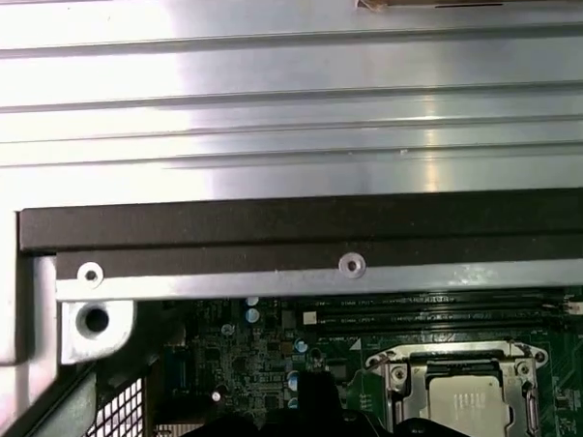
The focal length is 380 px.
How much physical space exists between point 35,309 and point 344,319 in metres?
0.167

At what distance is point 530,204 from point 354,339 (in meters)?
0.159

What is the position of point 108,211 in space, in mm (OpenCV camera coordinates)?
(-35, -1, 72)

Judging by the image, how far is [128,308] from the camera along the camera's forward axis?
0.073 meters

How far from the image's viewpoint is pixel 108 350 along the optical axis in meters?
0.073

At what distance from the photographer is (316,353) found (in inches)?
8.38

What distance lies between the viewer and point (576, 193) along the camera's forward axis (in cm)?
7.2

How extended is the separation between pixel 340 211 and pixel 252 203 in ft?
0.054

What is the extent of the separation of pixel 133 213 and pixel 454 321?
196 millimetres

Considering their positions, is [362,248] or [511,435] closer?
[362,248]

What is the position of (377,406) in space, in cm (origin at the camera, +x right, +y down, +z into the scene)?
(4.8, 10.4, 20.9)

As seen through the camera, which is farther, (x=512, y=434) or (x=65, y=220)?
(x=512, y=434)

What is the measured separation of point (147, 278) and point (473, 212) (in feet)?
0.204

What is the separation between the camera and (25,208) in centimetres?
7.2

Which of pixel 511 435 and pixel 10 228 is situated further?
pixel 511 435

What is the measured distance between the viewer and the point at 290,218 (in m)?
0.071

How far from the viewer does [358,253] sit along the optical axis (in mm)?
72

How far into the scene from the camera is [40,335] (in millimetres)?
72

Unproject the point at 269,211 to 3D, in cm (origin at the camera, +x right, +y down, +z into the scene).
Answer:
(-0.4, -0.1, 7.1)

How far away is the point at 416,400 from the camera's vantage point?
0.204 metres

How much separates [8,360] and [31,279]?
0.050 ft
